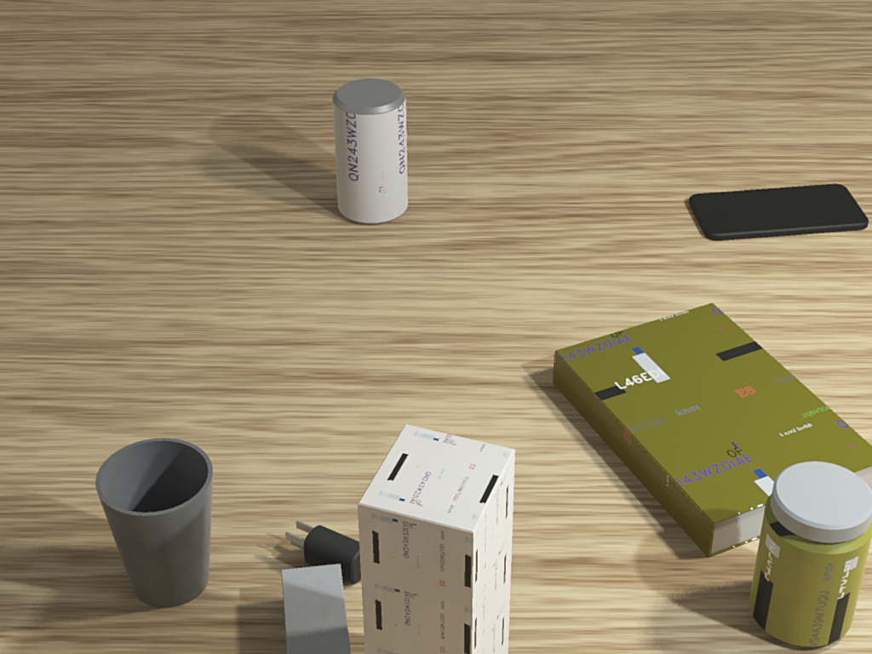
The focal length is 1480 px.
Query: Need depth of the phone at (777,212) from the camera.
Result: 1.38 m
Query: distance from camera to the book at (703,419)?
Result: 1.09 m
Query: between point (320,103) and the can at (370,151) which is further from camera
Result: Point (320,103)
Query: Identify whichever of the plug at (329,549) and point (438,413) lies farther from the camera.
Result: Point (438,413)
Query: How far away does point (134,586) sit from the point where this was shot?
Result: 0.98 m
Query: I'm trying to figure out how much farther back point (271,2) is than point (152,130). Any idea?
Result: 0.26 m
